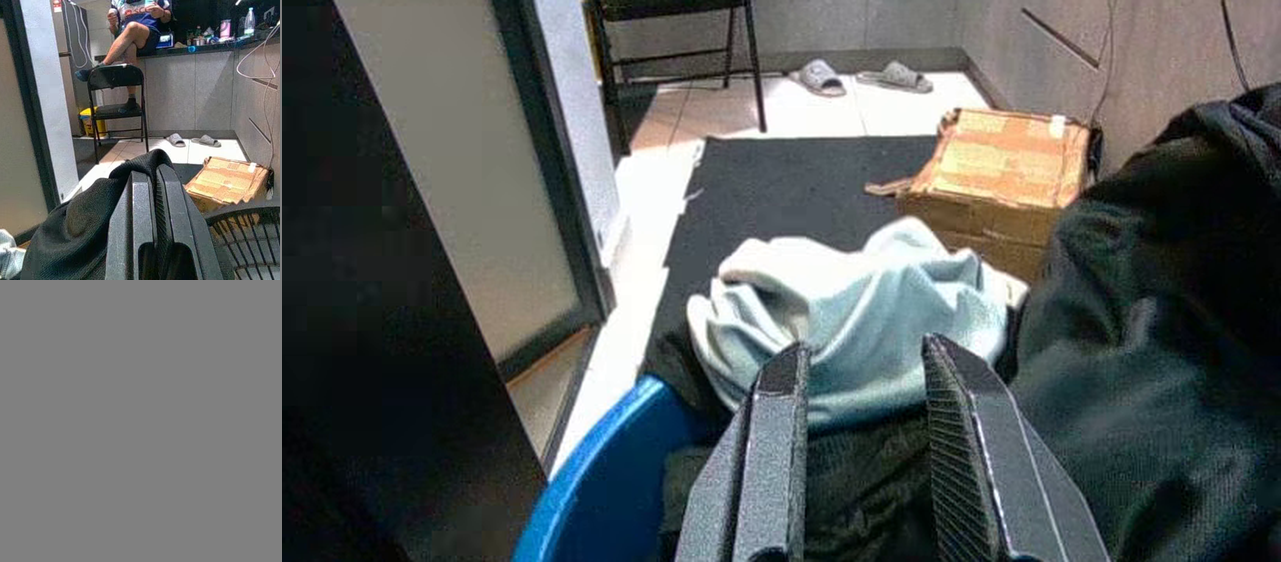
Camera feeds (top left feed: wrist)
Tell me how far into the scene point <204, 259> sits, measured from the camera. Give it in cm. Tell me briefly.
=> The camera is 6.7 centimetres from point <204, 259>.
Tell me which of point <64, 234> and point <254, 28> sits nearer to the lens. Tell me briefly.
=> I'd say point <64, 234>.
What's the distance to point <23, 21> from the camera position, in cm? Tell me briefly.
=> 84.1 centimetres.
